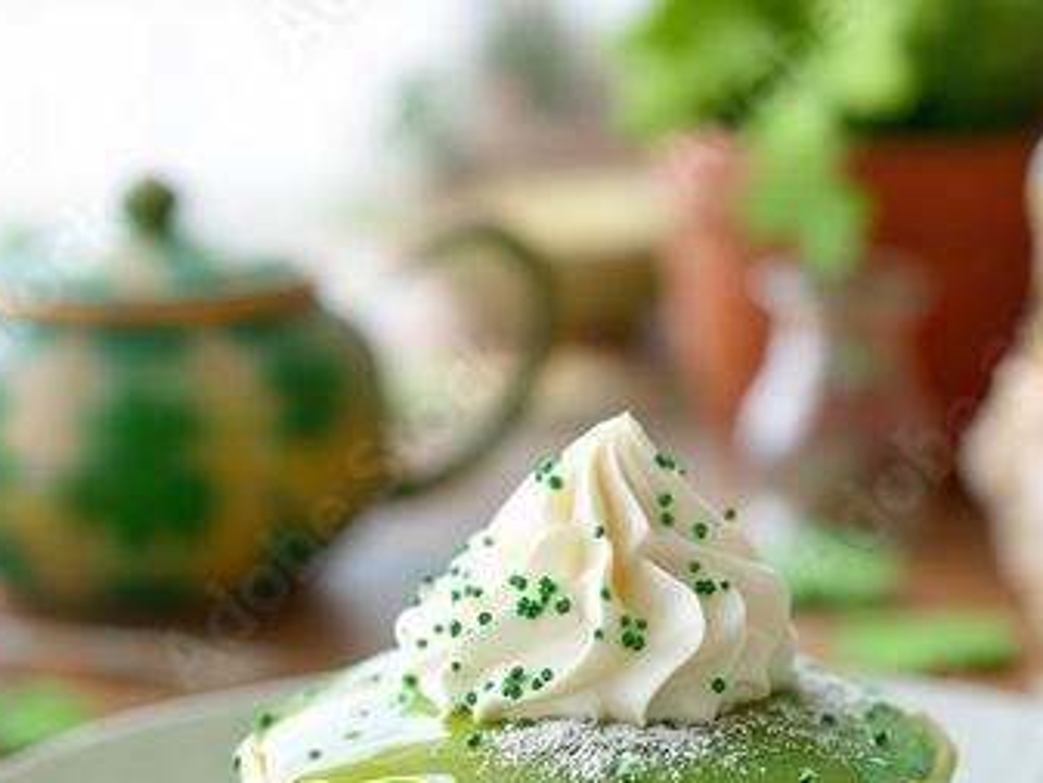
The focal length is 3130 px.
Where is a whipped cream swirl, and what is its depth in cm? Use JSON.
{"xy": [601, 598], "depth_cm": 54.0}
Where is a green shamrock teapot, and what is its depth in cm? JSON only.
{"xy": [174, 419], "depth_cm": 73.8}
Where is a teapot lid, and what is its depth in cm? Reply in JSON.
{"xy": [137, 273], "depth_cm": 74.5}
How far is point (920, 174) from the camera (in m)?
0.865
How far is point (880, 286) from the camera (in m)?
0.856
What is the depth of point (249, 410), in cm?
74.4
